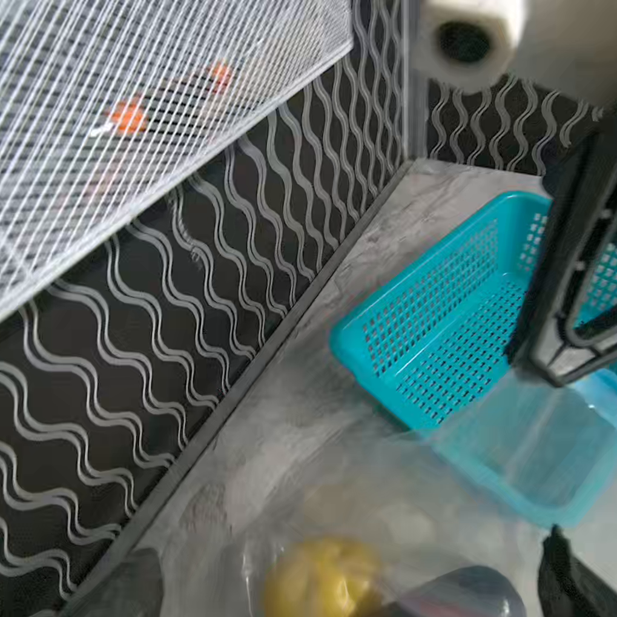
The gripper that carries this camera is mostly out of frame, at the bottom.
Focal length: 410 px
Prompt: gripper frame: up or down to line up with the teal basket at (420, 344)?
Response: down

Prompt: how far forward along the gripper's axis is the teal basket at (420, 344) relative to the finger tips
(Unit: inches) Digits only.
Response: 15.6

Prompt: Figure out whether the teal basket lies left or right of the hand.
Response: right

